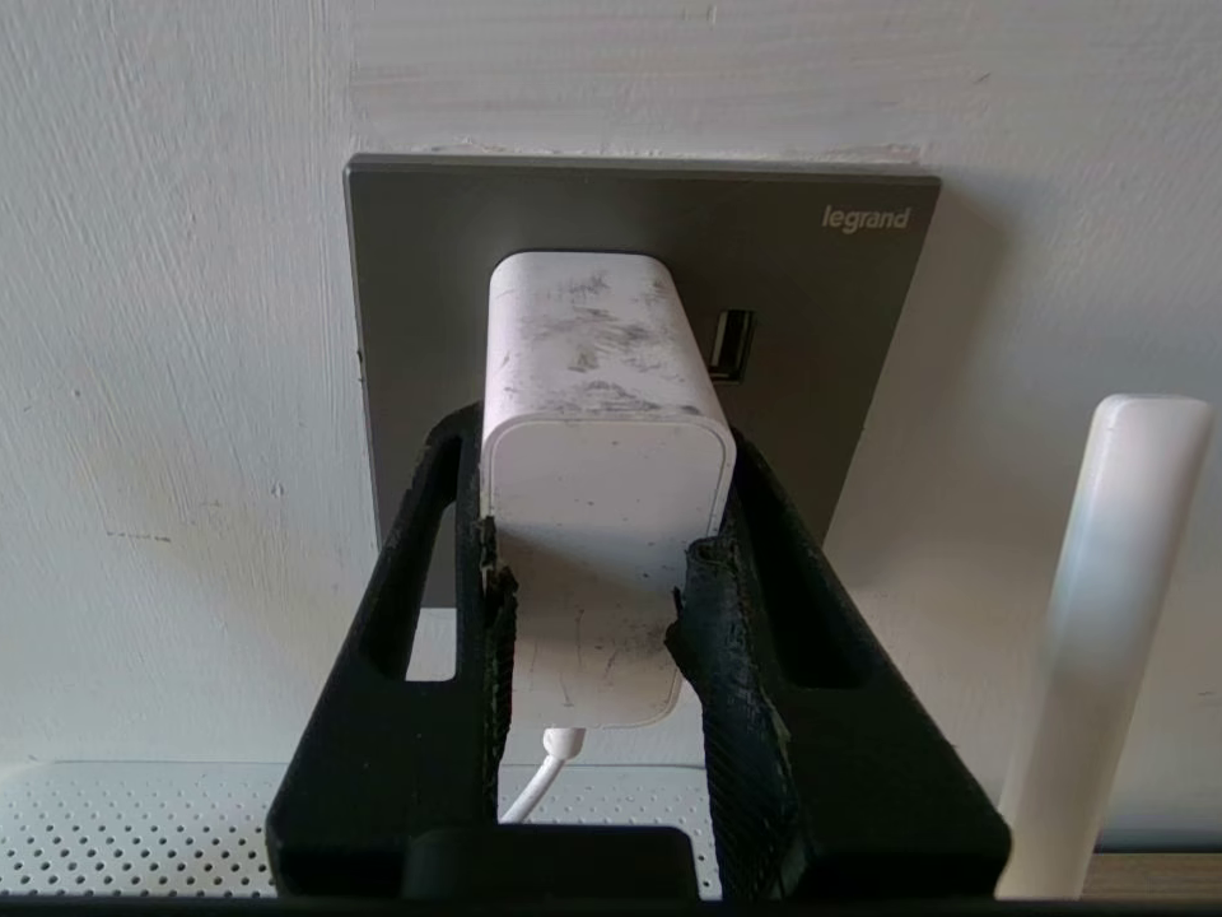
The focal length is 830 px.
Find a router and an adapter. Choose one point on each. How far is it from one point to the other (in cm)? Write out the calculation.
Router: pixel (107, 820), depth ≈ 20.2 cm
Adapter: pixel (597, 382), depth ≈ 9.9 cm
Offset in the image plane ≈ 14.6 cm
Depth offset = 20.2 − 9.9 = 10.3 cm
Straight-line distance = √(offset in the image plane² + depth offset²) = √(14.6² + 10.3²) = 17.9 cm
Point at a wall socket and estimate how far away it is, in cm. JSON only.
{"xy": [413, 255], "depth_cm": 12.8}
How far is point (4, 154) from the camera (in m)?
0.125
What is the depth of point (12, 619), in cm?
18.0
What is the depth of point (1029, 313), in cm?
14.8
